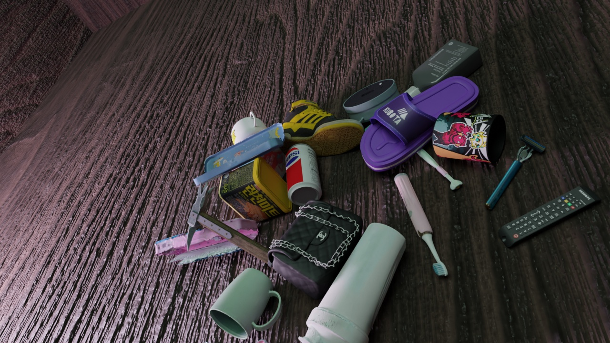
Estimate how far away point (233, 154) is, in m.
0.927
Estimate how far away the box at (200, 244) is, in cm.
94.3
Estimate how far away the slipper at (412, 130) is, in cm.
84.1
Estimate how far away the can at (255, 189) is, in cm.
92.8
